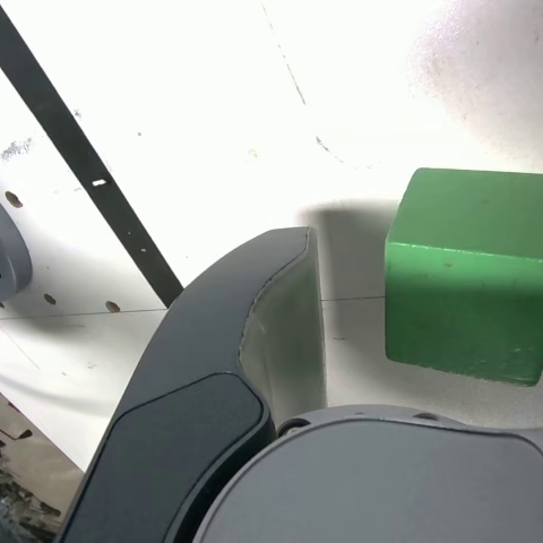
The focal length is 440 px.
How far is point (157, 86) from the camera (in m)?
0.144
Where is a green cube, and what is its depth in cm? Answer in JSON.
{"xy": [481, 243], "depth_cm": 9.5}
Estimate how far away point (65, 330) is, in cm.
27.5
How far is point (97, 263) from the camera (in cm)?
21.7
